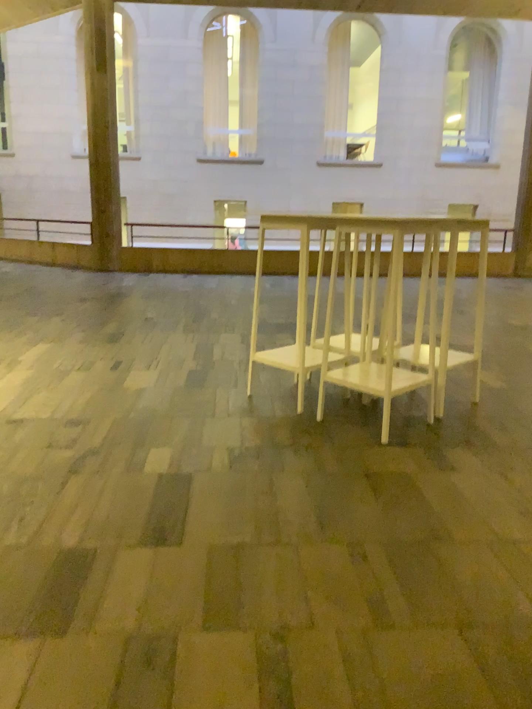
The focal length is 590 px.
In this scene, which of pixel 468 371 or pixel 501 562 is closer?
pixel 501 562

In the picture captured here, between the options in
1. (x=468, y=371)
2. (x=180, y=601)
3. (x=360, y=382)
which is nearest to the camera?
(x=180, y=601)

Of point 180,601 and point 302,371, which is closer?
point 180,601

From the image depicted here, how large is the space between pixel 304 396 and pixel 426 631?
2164 millimetres

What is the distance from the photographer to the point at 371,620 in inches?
68.3

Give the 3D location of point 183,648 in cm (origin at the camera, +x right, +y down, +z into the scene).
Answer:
(-23, 83, 161)

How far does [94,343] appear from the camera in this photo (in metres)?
4.95

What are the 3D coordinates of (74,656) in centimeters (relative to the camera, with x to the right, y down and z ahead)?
(-51, 84, 158)

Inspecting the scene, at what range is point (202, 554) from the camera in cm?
205

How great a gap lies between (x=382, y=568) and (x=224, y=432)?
53.3 inches

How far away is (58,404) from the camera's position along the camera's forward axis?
11.5 ft

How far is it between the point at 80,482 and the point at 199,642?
1140 millimetres

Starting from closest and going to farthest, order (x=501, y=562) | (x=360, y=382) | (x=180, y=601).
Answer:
(x=180, y=601) → (x=501, y=562) → (x=360, y=382)

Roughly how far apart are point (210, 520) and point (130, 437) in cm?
94

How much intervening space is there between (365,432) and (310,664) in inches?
69.0

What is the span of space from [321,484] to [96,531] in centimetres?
96

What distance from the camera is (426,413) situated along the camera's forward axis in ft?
11.4

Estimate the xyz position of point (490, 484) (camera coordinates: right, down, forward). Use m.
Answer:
(0.99, 0.61, 2.58)

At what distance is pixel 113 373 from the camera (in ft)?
13.5

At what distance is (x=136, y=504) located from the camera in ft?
7.80

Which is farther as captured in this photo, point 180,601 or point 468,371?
point 468,371

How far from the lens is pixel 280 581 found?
1903 mm

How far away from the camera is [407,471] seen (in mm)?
2734
